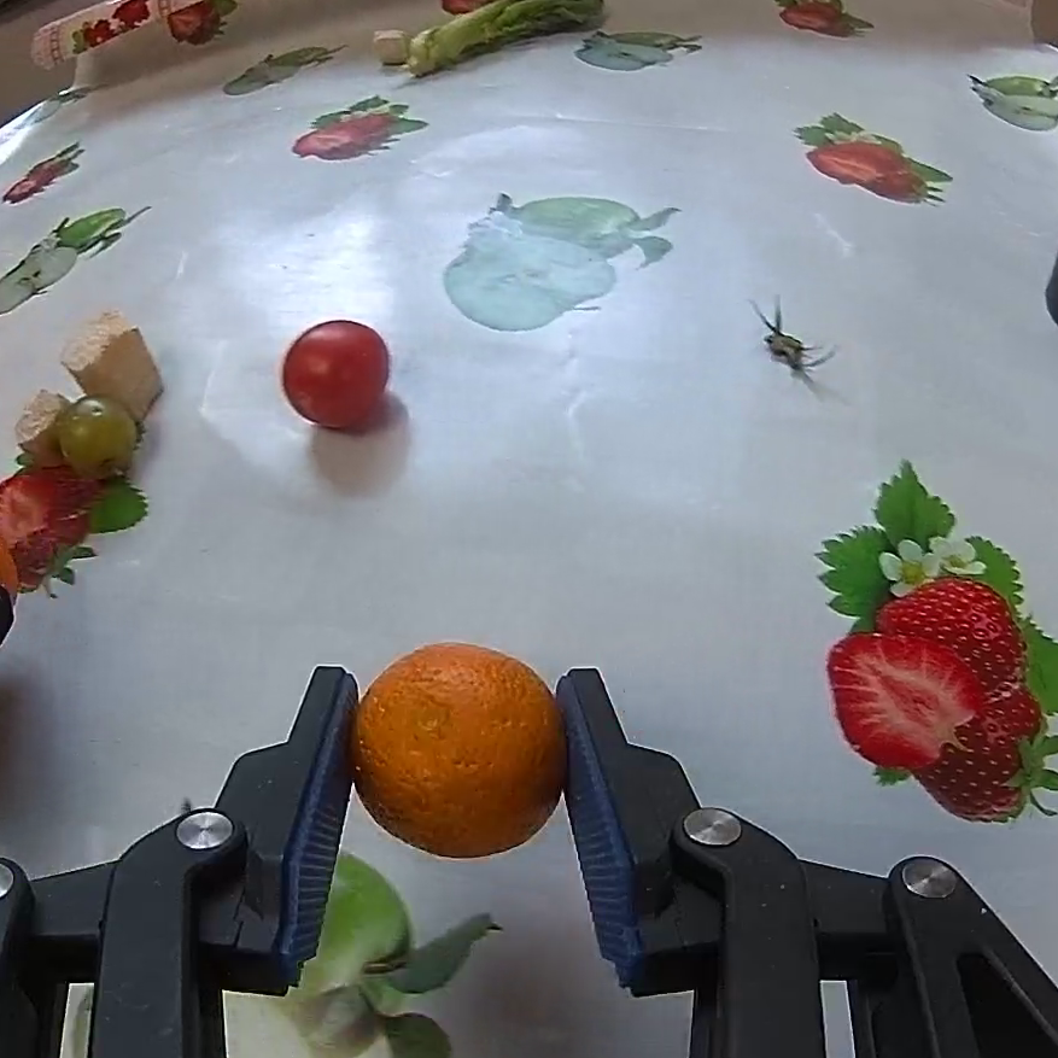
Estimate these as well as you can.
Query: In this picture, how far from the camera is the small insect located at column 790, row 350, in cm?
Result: 21.0 cm
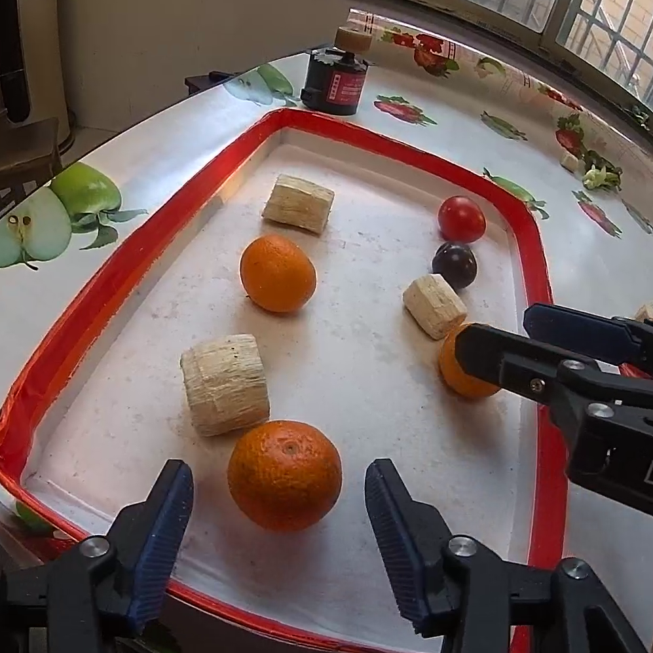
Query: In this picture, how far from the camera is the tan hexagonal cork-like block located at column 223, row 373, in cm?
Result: 12.7 cm
